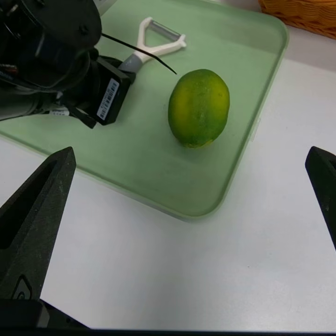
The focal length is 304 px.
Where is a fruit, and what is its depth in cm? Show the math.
Pixel: (199, 107)
Opposite edges: (199, 69), (199, 147)
Apparent size = 147 - 69 = 78 px
Actual size ≈ 8.0 cm
Depth = focal length × actual size / apparent size = 304 × 8.0 / 78 = 31.2 cm
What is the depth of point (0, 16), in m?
0.177
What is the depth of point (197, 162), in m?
0.343
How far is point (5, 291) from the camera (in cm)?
6.6
